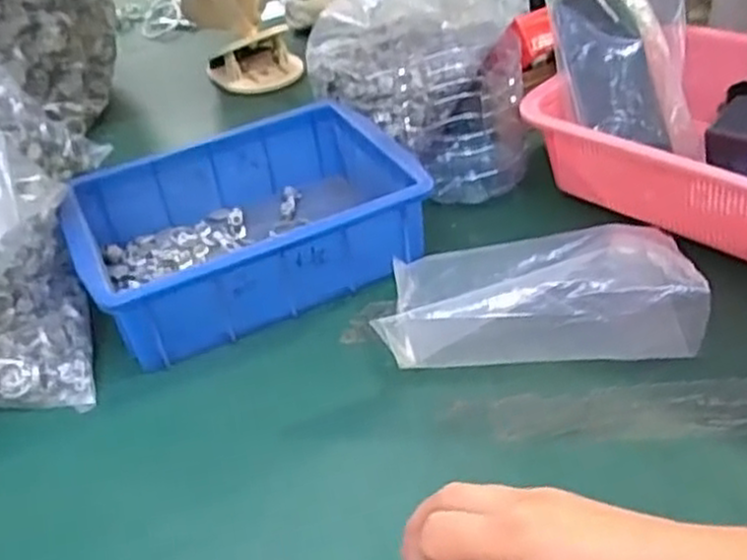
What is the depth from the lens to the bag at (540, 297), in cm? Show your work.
Edge pixels: (370, 321), (710, 308)
Real size parallel to the image plane ≈ 22.2 cm
Size in the image = sqrt((710 - 370)^2 + (321 - 308)^2) = 340 px
Focal length ≈ 760 px
Distance = focal length * real size / size in the image = 760 * 22.2 / 340 = 49.6 cm
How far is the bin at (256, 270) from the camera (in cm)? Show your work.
Edge pixels: (85, 288), (415, 158)
Real size parallel to the image plane ≈ 27.3 cm
Size in the image = sqrt((415 - 85)^2 + (288 - 158)^2) = 355 px
Distance = focal length * real size / size in the image = 760 * 27.3 / 355 = 58.4 cm
